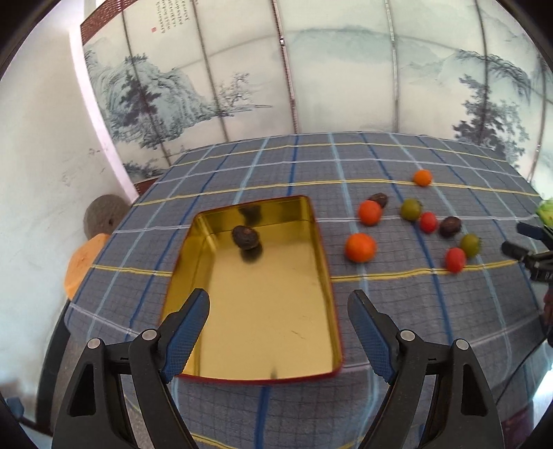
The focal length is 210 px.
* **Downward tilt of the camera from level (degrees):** 41
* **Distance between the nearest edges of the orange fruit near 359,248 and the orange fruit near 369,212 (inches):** 1.9
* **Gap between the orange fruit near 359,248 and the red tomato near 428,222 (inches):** 3.7
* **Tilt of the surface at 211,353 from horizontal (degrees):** 1
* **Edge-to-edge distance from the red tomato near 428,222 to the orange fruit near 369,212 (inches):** 2.5
